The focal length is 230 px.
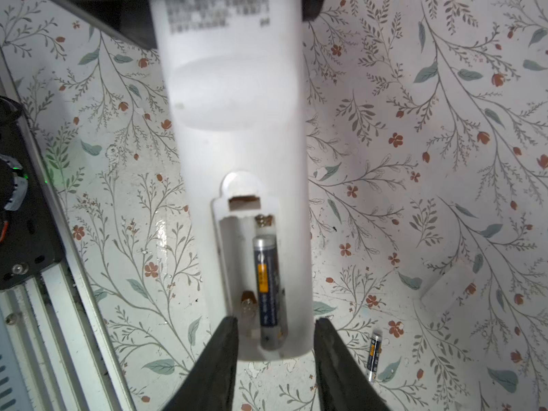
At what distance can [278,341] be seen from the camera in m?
0.097

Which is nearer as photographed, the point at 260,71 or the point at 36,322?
the point at 260,71

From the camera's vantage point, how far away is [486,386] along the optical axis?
0.243m

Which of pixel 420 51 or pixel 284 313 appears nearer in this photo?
pixel 284 313

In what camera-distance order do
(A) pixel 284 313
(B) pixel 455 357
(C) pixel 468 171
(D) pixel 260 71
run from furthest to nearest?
(C) pixel 468 171
(B) pixel 455 357
(A) pixel 284 313
(D) pixel 260 71

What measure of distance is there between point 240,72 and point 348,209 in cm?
21.7

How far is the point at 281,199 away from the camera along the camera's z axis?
83mm

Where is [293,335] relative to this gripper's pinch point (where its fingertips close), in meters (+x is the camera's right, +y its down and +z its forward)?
(0.009, 0.003, 0.002)

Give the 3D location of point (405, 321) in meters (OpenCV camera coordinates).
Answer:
(0.142, 0.117, 0.250)

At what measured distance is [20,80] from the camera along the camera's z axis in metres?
0.279

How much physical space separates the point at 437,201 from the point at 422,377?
17.7cm

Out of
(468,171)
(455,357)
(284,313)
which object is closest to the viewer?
(284,313)

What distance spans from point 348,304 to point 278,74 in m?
0.241

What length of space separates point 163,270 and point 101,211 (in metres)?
0.096

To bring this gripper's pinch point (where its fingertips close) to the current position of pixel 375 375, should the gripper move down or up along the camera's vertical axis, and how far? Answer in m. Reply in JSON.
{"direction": "down", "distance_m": 0.119}

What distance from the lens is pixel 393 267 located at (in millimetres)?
256

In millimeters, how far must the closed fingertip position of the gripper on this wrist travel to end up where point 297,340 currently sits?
12

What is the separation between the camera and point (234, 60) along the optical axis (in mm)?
72

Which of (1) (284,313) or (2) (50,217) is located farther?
(2) (50,217)

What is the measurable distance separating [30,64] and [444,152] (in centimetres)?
51.2

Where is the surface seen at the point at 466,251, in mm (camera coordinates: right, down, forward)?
(216, 48, 257)

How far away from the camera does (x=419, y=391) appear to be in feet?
0.796

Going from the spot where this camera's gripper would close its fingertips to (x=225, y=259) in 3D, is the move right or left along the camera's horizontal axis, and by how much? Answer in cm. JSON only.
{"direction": "left", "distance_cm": 1.9}

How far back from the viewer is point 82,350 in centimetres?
24.8

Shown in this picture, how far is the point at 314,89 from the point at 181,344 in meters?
0.310

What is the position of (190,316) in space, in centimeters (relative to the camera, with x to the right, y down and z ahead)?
(-8.9, 11.1, 25.1)

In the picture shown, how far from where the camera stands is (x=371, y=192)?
26.4cm
